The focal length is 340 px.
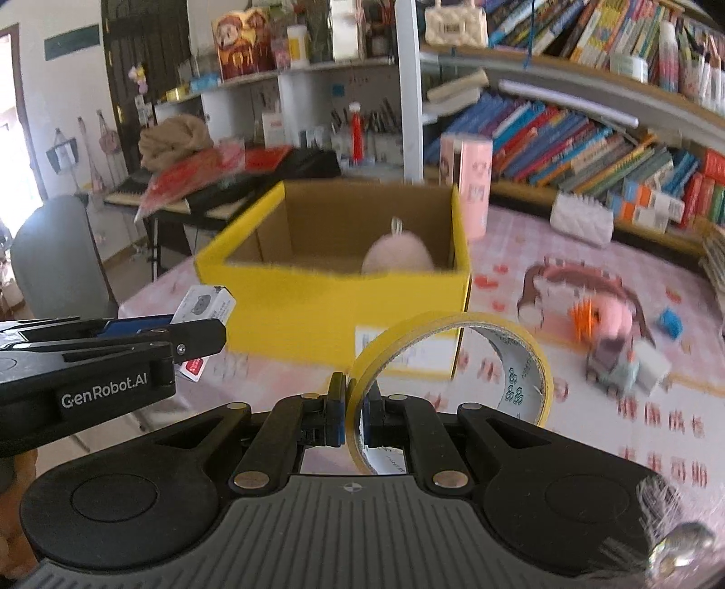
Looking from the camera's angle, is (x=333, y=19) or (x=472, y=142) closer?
(x=472, y=142)

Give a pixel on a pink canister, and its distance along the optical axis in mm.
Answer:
[471,190], 463 mm

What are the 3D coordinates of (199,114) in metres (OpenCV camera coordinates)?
(-0.597, -0.740, 1.093)

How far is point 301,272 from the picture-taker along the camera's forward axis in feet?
0.862

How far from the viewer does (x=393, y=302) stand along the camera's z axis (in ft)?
0.859

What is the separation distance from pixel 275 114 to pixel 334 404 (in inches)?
40.64

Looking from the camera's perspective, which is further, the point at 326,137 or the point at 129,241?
the point at 129,241

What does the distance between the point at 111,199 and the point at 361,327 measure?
1.212 meters

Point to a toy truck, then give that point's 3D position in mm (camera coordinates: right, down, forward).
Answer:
(616, 367), at (257, 64, 248)

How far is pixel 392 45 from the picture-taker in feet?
2.062

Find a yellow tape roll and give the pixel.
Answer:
[458, 363]

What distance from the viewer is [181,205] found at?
747 mm

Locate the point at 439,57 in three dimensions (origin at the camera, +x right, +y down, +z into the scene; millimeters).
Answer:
(204, -563, 614)

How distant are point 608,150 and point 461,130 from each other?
1.106 ft

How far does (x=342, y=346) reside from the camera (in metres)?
0.305

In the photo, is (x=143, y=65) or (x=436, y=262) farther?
(x=143, y=65)

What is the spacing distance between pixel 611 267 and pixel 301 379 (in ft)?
1.683

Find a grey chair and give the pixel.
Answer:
[54,254]

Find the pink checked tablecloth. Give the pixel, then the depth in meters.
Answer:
(520, 254), 0.478 meters

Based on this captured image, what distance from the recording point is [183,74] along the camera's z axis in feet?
3.147

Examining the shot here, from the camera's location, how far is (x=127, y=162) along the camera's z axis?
6.502 feet

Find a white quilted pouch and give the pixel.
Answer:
[582,219]

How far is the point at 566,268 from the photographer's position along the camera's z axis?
0.442 metres
